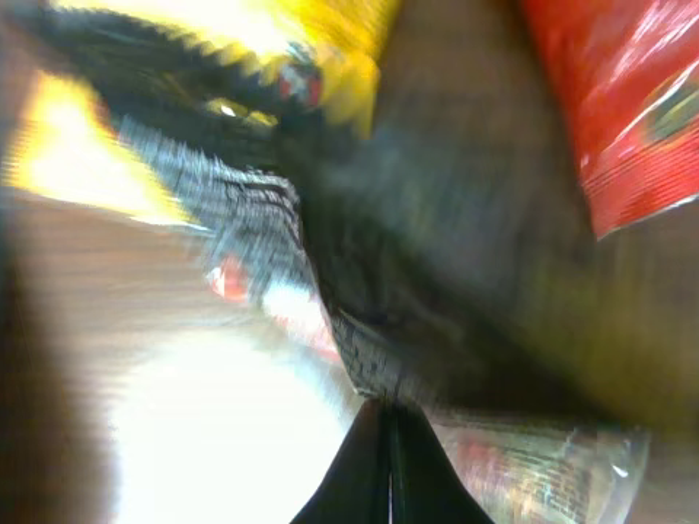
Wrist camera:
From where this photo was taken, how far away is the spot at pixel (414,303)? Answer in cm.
18.7 cm

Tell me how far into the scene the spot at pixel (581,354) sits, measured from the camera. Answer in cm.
18.5 cm

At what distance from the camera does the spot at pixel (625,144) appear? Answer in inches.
6.4 in

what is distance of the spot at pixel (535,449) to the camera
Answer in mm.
191 mm

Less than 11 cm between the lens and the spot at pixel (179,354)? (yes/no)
no

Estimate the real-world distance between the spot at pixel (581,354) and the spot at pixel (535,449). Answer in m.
0.044 m

